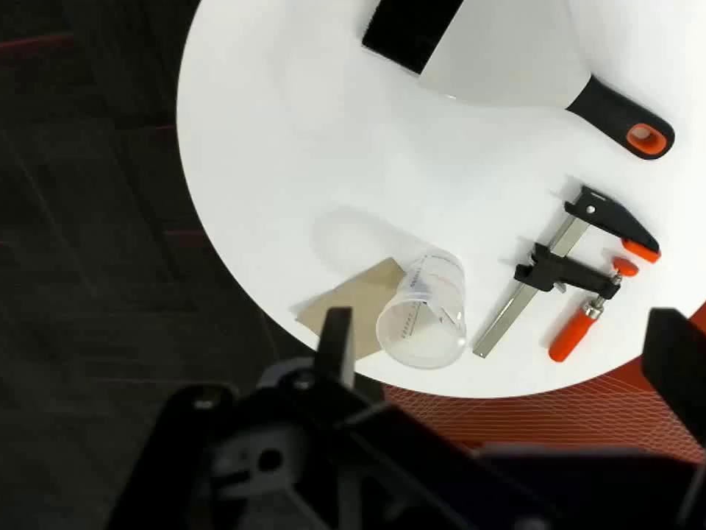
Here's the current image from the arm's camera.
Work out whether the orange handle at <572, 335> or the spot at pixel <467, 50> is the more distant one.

orange handle at <572, 335>

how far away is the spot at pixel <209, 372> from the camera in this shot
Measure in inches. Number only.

77.0

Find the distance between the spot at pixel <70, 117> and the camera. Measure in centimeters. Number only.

150.1

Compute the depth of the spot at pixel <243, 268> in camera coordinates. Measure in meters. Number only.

0.701

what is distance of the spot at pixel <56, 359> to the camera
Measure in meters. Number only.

2.136

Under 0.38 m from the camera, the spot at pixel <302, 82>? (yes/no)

No

